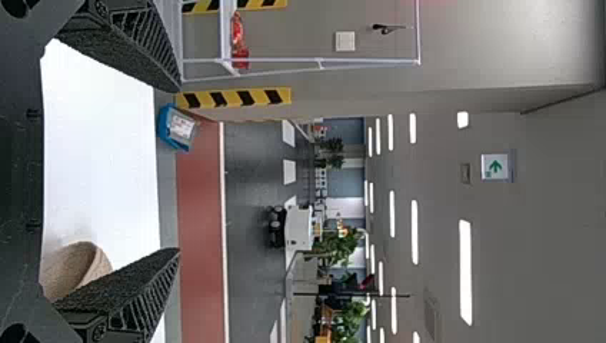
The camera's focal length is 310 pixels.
### Point 215,53 nearer to the lens than point 220,326? Format: JSON
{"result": true}

### Need depth of point 443,153 from the camera. Give it in m. Format: JSON
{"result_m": 4.49}

### Depth check: is point 172,157 in front of point 452,186 from the camera's point of view? Format: JSON
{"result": true}

### In this picture, how far from the camera is point 485,36 (m)? Format: JSON
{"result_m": 1.87}

### dist point 172,157 to point 443,153 (m)? Format: JSON
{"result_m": 3.81}

